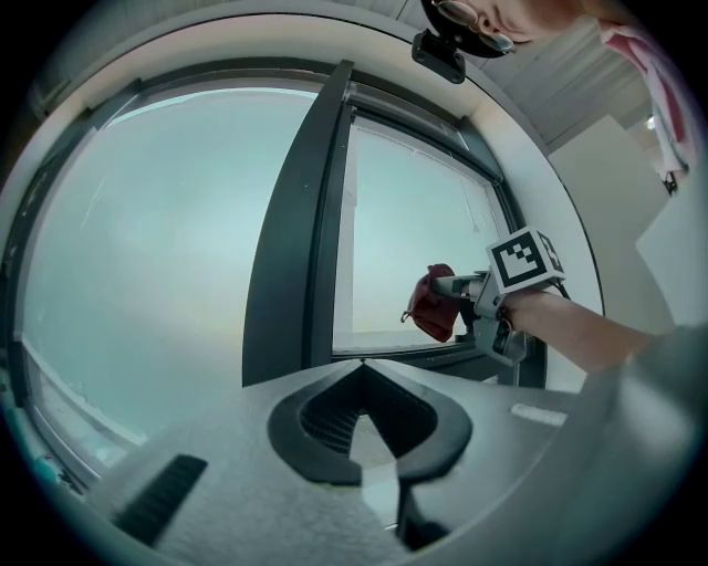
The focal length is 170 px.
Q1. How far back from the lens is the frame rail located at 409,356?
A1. 300 millimetres

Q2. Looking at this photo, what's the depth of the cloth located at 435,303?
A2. 272 millimetres

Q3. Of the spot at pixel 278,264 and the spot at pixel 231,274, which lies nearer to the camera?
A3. the spot at pixel 278,264

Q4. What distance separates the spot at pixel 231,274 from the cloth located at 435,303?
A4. 377 millimetres

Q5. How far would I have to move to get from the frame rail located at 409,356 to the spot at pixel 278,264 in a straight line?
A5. 282 millimetres

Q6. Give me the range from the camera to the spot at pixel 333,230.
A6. 284 millimetres

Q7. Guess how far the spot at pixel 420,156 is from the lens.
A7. 573 millimetres

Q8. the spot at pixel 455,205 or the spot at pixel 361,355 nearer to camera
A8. the spot at pixel 361,355

